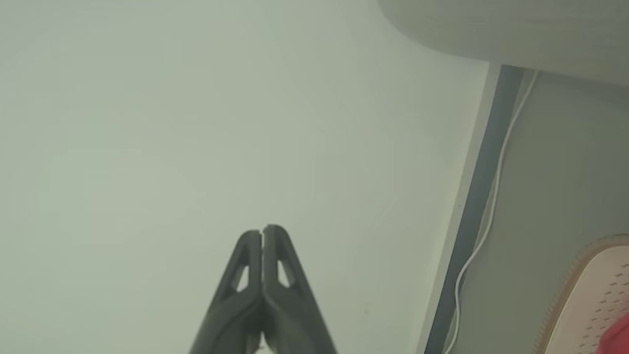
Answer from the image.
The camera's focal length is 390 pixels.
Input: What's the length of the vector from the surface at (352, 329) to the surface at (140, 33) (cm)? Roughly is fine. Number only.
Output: 77
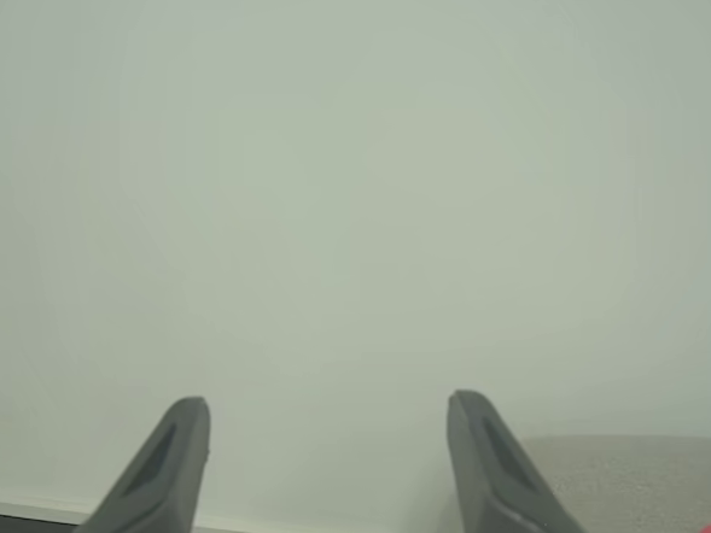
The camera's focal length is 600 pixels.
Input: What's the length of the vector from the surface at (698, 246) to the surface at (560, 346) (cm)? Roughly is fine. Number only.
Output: 15
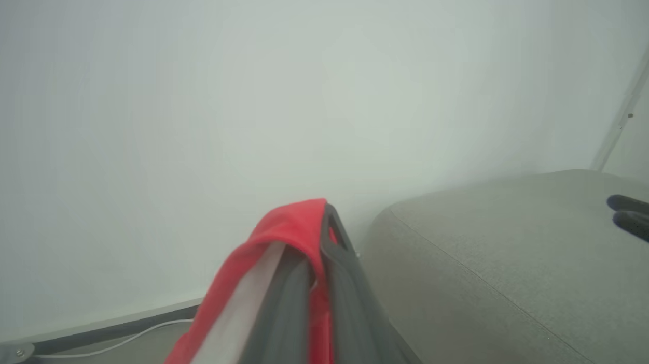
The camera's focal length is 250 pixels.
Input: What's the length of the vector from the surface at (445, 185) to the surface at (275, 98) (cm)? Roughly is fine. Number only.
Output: 68
